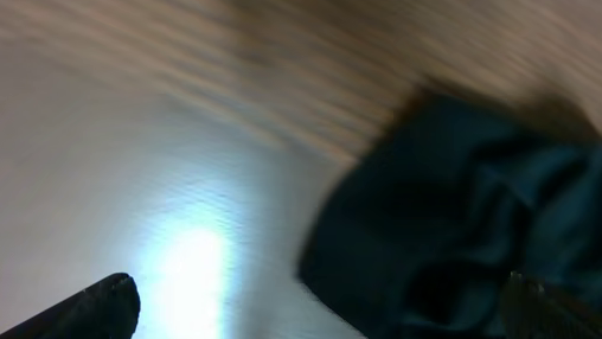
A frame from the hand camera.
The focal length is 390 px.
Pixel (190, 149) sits 229mm from the camera.
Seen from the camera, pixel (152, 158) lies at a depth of 229mm.
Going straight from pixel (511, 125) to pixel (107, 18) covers 241mm.
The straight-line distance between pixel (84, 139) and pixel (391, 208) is 185mm.
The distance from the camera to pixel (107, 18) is 208mm.
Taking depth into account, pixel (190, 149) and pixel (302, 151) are 66mm apart.
